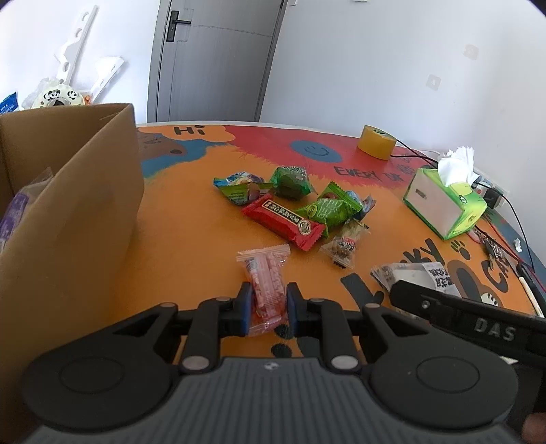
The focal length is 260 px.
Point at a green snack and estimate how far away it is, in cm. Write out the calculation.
Position in the image: (290, 182)
Opposite edges: (283, 166), (298, 199)
Span in pixels = sqrt((298 - 283)^2 + (199 - 166)^2) = 36 px
True span: about 3.7 cm
Distance = focal length * true span / span in pixels = 260 * 3.7 / 36 = 26.7 cm
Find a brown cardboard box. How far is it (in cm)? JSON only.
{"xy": [61, 259], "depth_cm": 6.9}
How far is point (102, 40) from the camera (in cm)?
98.8
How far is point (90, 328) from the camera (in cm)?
8.7
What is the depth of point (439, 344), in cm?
5.9
